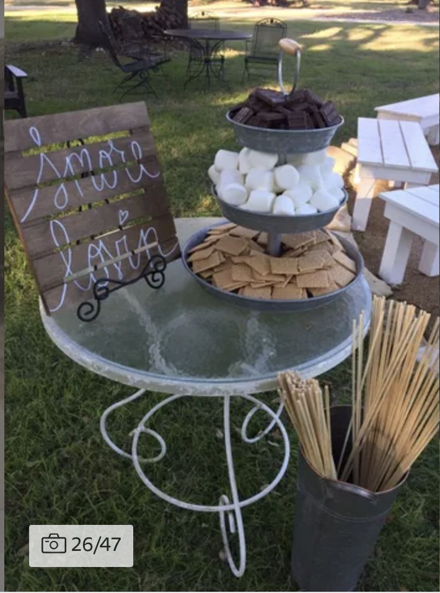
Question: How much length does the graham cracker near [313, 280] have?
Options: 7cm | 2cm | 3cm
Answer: 7cm

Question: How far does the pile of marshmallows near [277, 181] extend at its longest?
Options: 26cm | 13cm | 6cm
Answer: 26cm

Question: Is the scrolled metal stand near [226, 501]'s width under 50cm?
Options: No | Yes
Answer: Yes

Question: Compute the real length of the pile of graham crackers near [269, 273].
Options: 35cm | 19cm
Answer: 35cm

